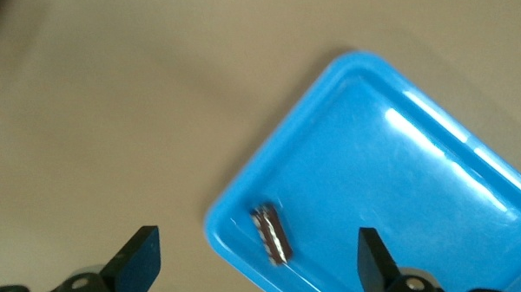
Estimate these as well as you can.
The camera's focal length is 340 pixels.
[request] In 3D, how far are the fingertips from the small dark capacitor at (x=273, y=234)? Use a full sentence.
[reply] The small dark capacitor at (x=273, y=234) is located 0.202 m from the end effector's fingertips.
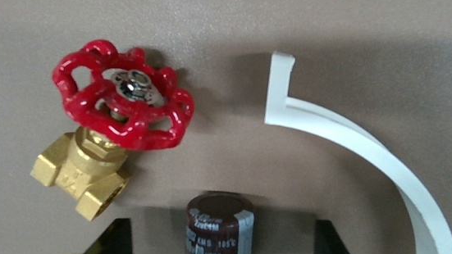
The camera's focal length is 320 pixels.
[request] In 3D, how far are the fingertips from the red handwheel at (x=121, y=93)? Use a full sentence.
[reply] The red handwheel at (x=121, y=93) is located 0.094 m from the end effector's fingertips.
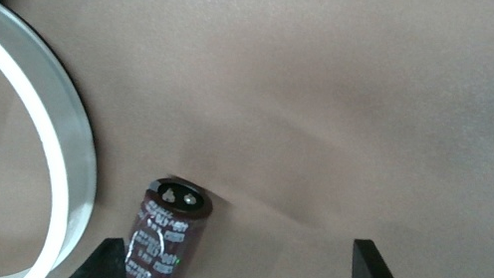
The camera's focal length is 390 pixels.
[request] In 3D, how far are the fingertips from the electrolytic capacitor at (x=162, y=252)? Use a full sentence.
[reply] The electrolytic capacitor at (x=162, y=252) is located 0.032 m from the end effector's fingertips.
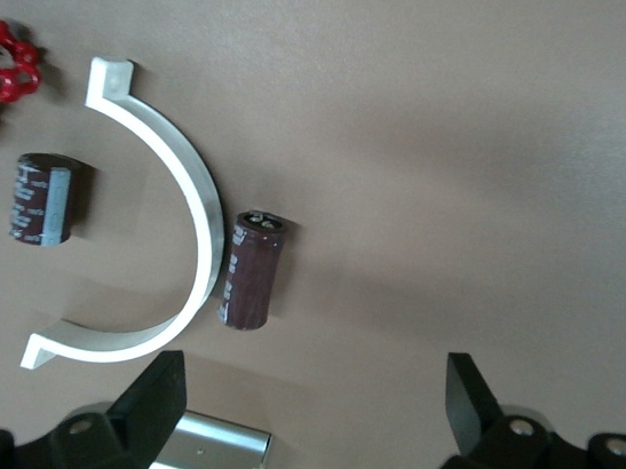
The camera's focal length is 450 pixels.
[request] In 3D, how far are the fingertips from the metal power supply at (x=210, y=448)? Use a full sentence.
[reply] The metal power supply at (x=210, y=448) is located 0.168 m from the end effector's fingertips.
